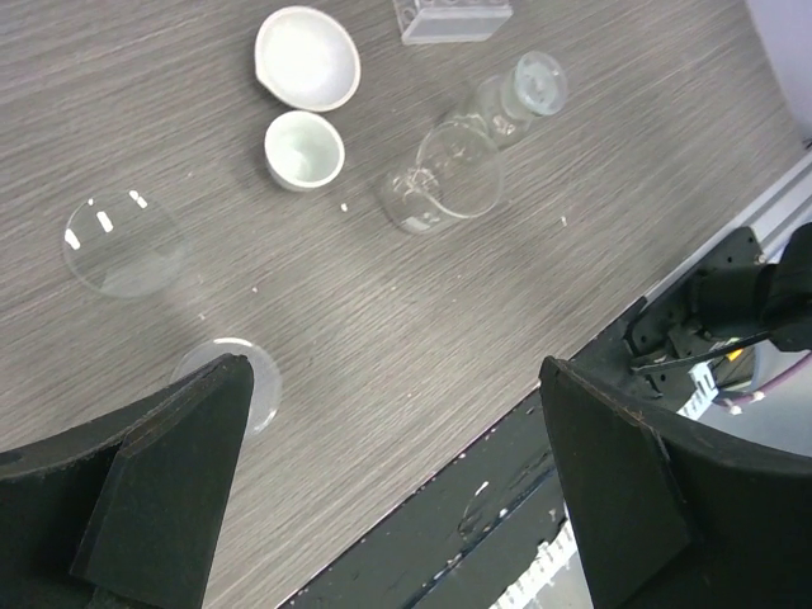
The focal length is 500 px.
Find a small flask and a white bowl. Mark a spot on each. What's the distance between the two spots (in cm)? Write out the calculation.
Small flask: pixel (503, 107), depth ≈ 30.8 cm
White bowl: pixel (306, 53), depth ≈ 31.3 cm
Difference in the image plane ≈ 12.8 cm
Depth difference = 31.3 - 30.8 = 0.5 cm
Straight-line distance = √(difference in the image plane² + depth difference²) = √(12.8² + 0.5²) = 12.8 cm
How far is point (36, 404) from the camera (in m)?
0.259
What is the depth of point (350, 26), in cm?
34.2
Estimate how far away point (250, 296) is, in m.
0.306
